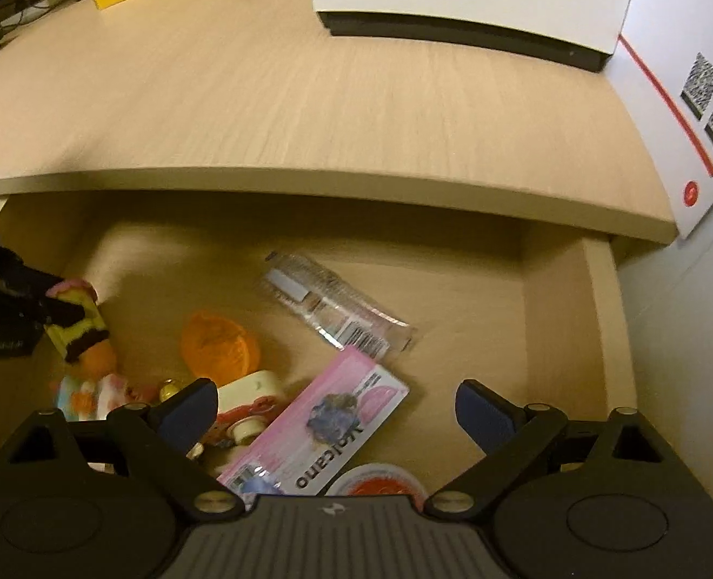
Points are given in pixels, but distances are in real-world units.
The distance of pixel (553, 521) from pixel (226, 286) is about 10.0 in.
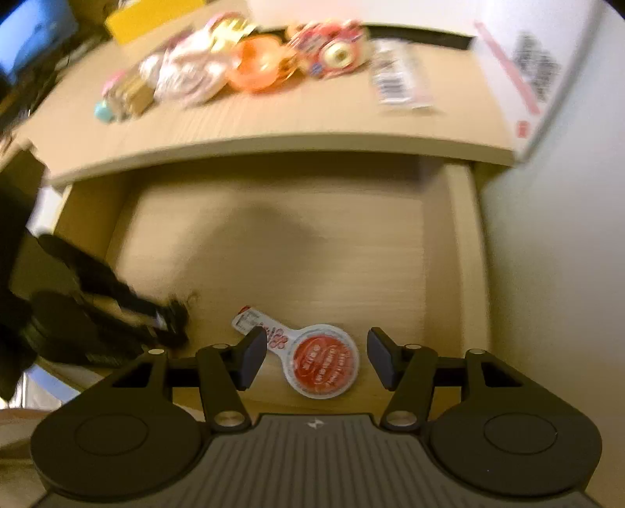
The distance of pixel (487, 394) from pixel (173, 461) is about 2.9 in.
